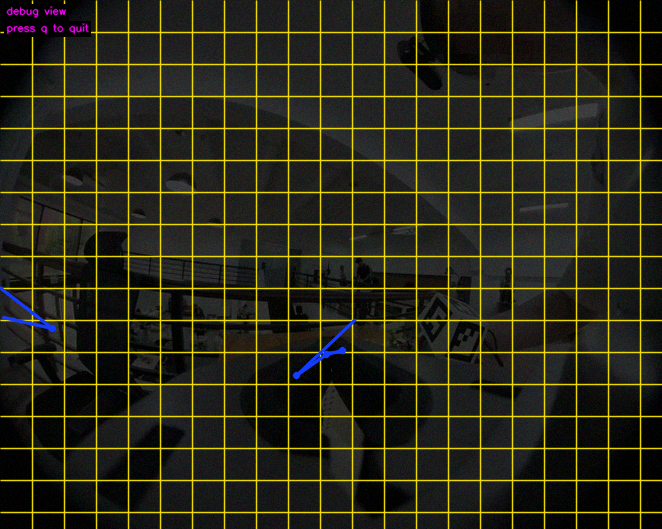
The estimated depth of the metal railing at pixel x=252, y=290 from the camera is 0.84 meters.
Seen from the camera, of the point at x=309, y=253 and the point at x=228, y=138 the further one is the point at x=309, y=253.
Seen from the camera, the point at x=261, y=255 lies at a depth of 6.00 meters.
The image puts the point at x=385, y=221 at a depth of 5.71 meters.
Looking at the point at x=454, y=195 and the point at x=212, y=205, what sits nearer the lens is the point at x=454, y=195.
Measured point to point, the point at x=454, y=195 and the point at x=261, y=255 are 6.37 meters apart.
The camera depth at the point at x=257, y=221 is 5.80 meters.
